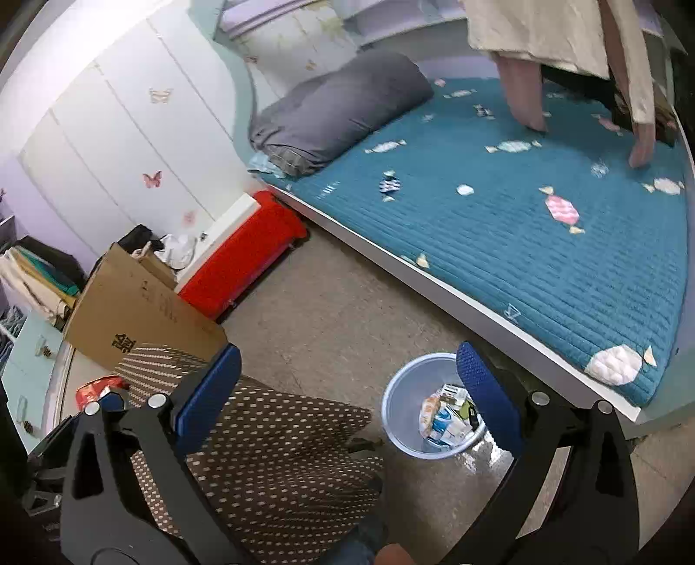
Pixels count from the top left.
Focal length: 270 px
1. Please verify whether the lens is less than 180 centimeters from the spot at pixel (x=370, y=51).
yes
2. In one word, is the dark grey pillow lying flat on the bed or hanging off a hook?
Lying
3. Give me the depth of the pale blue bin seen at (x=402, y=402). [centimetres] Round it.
63
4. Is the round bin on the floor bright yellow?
No, it's pale blue.
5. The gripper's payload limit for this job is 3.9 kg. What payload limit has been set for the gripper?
3.9 kg
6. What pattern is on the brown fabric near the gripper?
The brown fabric is covered in rows of small, pale dots.
